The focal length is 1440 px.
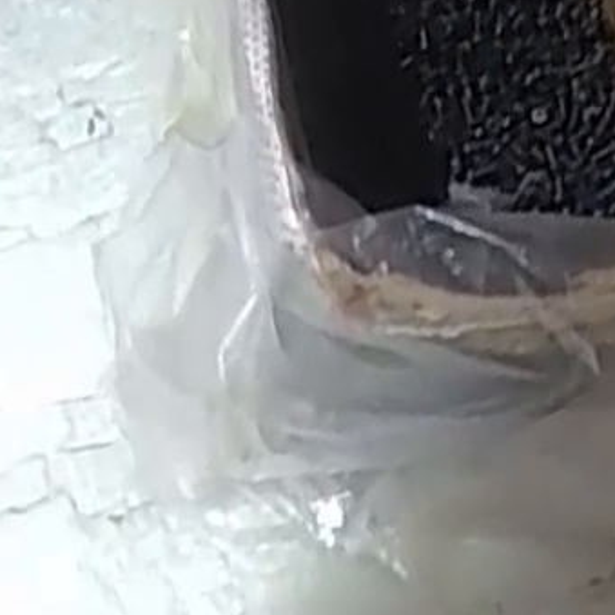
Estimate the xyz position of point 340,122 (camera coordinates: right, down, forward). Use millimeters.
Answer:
(6, -36, 278)

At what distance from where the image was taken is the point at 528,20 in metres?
0.279

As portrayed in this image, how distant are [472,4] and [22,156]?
0.095 meters

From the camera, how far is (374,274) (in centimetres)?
19.2

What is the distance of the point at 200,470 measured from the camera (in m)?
0.250

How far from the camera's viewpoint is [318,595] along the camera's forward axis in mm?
249

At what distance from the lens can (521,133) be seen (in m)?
0.276

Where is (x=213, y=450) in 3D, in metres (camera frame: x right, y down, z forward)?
(-0.016, 0.024, 0.247)

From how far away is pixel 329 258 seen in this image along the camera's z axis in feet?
0.626

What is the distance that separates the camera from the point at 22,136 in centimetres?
29.0

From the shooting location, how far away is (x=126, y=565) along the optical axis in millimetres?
251

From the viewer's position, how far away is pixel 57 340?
26.7cm

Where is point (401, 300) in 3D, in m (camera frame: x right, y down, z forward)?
(0.013, -0.001, 0.196)

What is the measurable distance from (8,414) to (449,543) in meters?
0.082

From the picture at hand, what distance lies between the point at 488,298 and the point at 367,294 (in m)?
0.016
